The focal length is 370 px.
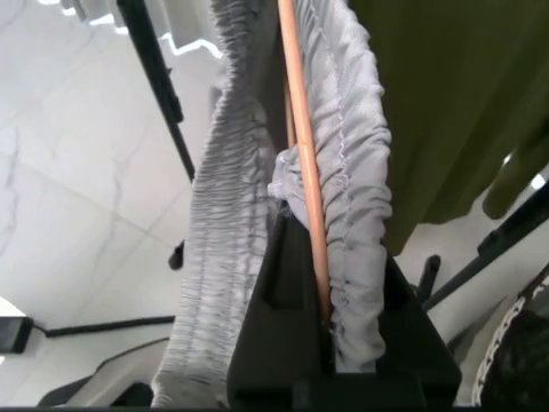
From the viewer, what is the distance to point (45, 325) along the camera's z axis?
109.5 cm

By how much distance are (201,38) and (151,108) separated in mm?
423

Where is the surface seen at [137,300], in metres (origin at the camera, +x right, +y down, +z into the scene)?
(-0.412, 0.285, 1.129)

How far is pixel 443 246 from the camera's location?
3.882 feet

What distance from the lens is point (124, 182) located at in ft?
4.45

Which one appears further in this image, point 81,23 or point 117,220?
point 81,23

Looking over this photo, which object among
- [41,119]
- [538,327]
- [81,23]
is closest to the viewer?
[538,327]

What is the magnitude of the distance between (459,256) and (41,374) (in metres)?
1.28

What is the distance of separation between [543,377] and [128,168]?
4.782 feet

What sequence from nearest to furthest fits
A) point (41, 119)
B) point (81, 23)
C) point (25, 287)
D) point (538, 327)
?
point (538, 327) → point (25, 287) → point (41, 119) → point (81, 23)

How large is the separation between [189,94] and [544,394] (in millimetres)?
1575

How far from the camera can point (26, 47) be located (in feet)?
5.75

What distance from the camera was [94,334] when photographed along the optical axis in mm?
1077

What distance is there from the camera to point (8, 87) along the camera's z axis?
63.62 inches

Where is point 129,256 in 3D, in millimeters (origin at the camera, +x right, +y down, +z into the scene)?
(-464, 164, 1204)

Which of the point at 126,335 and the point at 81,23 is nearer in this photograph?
the point at 126,335

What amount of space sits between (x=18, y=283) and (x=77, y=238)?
0.21 m

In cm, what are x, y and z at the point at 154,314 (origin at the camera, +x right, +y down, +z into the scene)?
(-35.2, 32.0, 110.4)

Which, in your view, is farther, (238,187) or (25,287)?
(25,287)

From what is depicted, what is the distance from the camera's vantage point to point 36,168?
1393 millimetres

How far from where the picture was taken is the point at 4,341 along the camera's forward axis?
1.03 m

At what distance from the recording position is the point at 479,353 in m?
0.63

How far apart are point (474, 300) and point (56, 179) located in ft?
4.86
